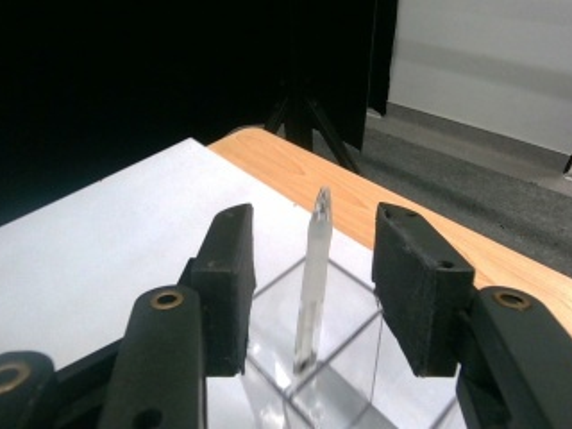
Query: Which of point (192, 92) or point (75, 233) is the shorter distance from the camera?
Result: Point (75, 233)
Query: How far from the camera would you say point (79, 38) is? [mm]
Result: 760 millimetres
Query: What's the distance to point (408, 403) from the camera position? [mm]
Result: 227 millimetres
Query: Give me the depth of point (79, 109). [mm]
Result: 811 millimetres
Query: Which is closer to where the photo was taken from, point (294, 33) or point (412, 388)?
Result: Point (412, 388)
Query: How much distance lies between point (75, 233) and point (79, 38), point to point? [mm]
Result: 571 millimetres
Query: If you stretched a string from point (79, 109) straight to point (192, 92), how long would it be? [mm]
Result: 314 millimetres
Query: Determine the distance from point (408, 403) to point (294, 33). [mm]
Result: 1235 millimetres
